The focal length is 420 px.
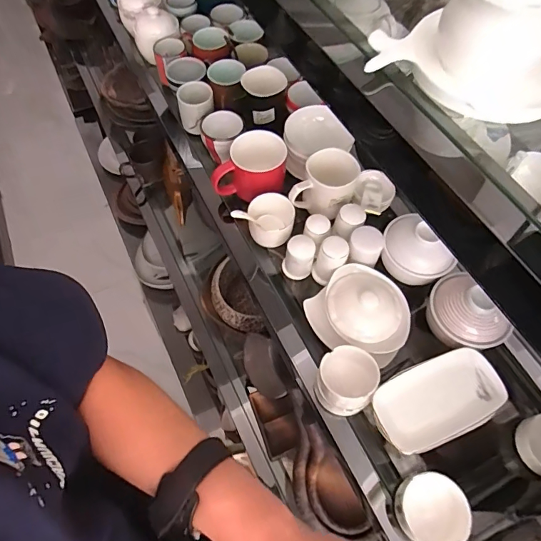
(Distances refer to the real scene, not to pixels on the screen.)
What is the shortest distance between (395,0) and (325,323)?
64.8 cm

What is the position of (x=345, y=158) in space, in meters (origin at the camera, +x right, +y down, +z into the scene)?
(0.116, -0.174, 0.651)

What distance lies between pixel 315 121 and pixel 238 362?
2.704ft

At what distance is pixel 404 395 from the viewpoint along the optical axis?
20.45 inches

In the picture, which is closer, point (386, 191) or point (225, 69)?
point (386, 191)

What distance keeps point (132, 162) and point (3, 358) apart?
3.242 ft

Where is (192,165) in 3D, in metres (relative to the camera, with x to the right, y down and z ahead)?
(-0.265, -0.354, 1.400)

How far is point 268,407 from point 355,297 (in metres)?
0.442

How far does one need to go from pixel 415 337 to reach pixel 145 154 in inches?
33.40

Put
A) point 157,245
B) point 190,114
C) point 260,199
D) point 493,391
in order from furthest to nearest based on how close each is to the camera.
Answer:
point 157,245
point 190,114
point 260,199
point 493,391

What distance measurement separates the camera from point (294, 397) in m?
0.723

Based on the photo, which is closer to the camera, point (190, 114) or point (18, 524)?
point (18, 524)

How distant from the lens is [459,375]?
538 millimetres

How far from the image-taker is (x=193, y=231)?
1490 millimetres

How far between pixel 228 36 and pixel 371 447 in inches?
30.02

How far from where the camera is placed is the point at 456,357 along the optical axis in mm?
546

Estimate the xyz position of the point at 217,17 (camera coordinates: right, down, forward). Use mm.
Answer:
(-114, -539, 875)

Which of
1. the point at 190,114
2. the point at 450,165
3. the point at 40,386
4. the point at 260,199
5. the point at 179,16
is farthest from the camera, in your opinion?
the point at 179,16

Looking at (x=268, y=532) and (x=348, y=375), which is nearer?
(x=268, y=532)

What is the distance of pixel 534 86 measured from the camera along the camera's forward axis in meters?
0.338

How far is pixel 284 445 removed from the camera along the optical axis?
2.799 feet

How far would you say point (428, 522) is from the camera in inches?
19.63

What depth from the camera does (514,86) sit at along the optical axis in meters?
0.341
